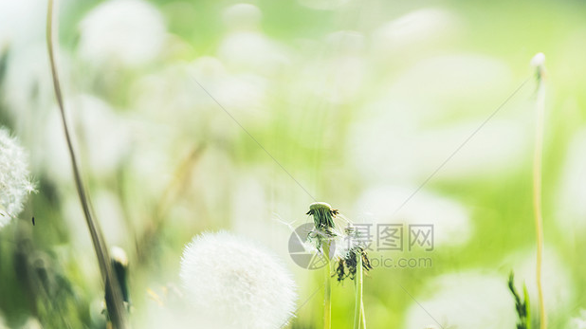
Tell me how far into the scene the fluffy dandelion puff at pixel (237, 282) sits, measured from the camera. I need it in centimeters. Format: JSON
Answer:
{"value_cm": 22.7}
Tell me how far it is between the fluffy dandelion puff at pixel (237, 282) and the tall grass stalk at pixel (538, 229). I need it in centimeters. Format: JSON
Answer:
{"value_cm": 11.6}
